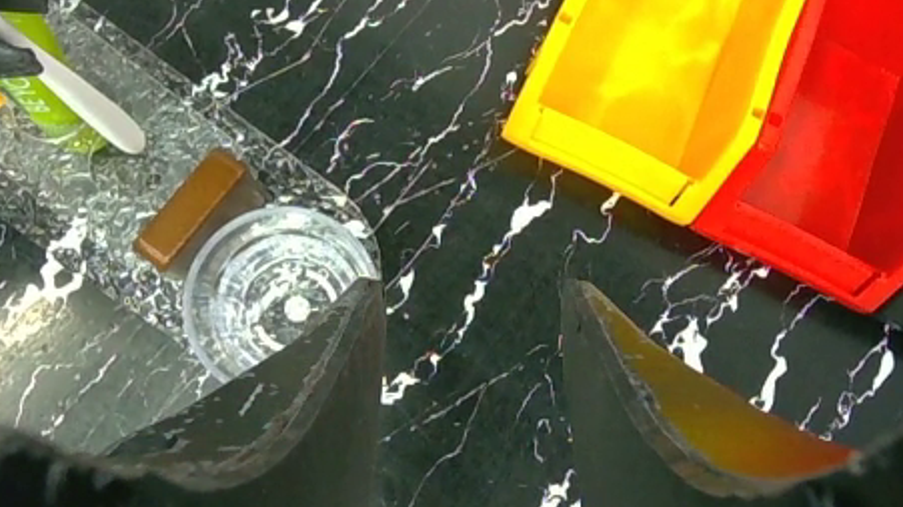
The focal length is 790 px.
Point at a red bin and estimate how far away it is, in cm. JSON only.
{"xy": [845, 197], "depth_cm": 49.8}
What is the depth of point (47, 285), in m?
0.410
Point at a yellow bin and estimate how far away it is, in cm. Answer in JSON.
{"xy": [645, 97], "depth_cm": 48.9}
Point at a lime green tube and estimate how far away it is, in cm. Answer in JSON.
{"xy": [67, 133], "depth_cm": 36.0}
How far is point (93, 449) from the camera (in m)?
0.398
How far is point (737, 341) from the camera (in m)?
0.469
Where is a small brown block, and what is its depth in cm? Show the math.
Location: (219, 191)
Opposite edges: (153, 262), (246, 168)
Size in pixels = √((246 − 153)² + (262 − 168)²) = 132 px
Physical size ≈ 5.7 cm
Depth = focal length × physical size / size in pixels = 790 × 5.7 / 132 = 34.1 cm
